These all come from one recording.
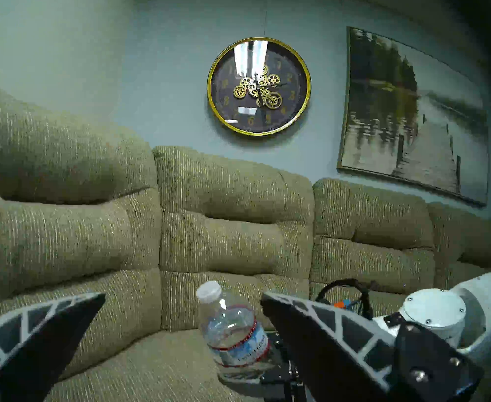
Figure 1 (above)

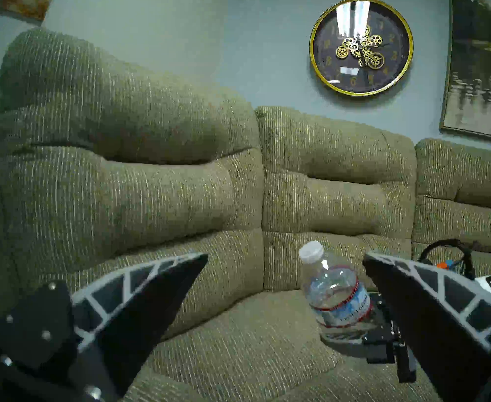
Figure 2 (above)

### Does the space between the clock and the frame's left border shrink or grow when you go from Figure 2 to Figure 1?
shrink

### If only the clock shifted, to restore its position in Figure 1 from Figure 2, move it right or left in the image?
left

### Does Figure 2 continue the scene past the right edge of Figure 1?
no

